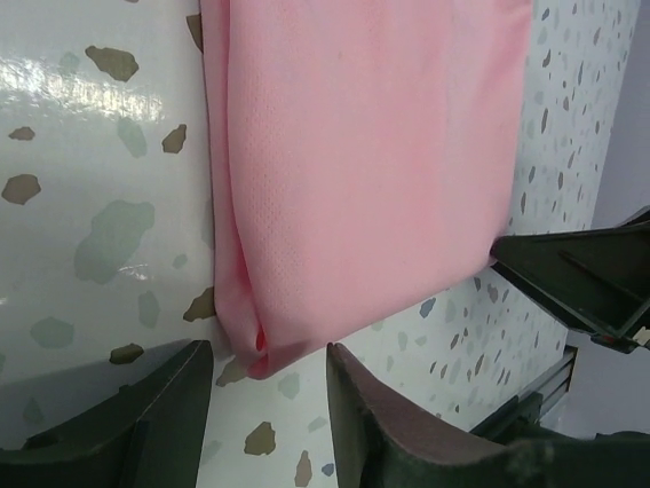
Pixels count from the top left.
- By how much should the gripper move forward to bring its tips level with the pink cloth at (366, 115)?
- approximately 0.075 m
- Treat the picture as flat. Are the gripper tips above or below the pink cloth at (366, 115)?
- below
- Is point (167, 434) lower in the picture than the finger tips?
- yes
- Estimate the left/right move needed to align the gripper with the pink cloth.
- right by 0.037 m
